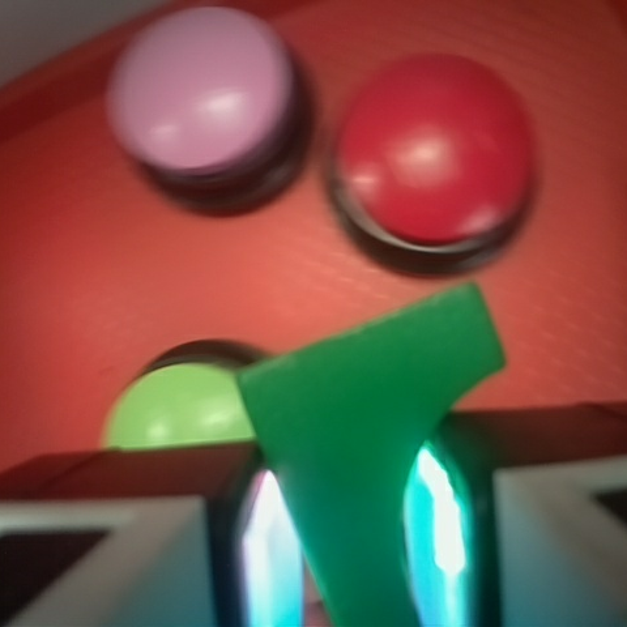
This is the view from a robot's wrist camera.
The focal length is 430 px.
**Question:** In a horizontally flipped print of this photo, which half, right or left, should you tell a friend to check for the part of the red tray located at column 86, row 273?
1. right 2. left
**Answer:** 1.

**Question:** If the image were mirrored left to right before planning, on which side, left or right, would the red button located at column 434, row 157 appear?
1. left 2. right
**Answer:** 1.

